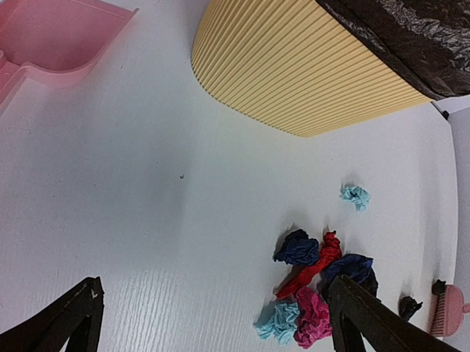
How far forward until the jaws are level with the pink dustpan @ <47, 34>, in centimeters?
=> Around 18.5 centimeters forward.
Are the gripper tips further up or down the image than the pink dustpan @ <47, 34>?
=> In the image, the gripper tips appear further down.
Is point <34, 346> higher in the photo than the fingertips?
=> No.
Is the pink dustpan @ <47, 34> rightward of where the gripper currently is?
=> no
